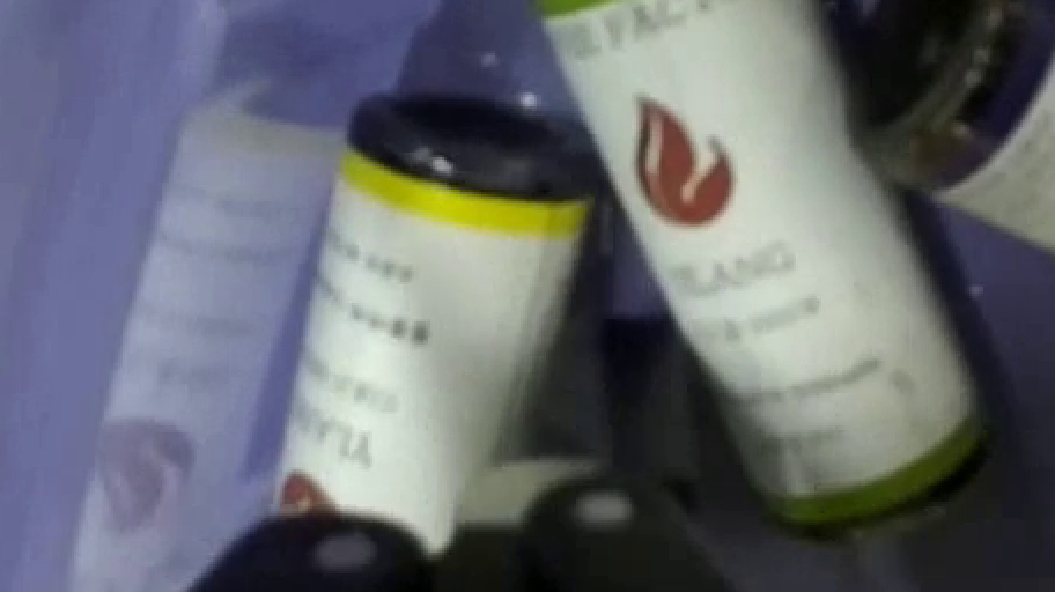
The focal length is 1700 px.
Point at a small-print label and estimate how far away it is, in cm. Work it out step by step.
Position in the image: (443, 264)
Edges: (305, 327), (537, 383)
Span in the image = sqrt((537 - 305)^2 + (383 - 327)^2) = 239 px
True span: about 2.3 cm
Distance from the camera = focal length * true span / span in the image = 1700 * 2.3 / 239 = 16.4 cm
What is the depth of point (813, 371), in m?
0.156
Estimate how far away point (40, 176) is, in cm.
17.8
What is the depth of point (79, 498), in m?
0.190
